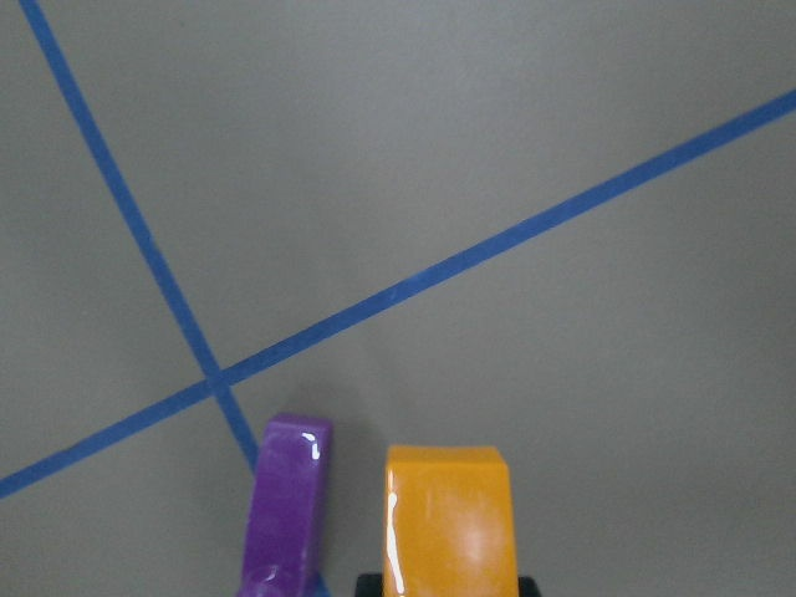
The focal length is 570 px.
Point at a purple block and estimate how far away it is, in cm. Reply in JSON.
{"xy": [282, 534], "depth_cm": 28.4}
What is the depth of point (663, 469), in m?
0.296
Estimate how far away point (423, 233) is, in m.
0.305
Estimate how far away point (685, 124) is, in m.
0.296
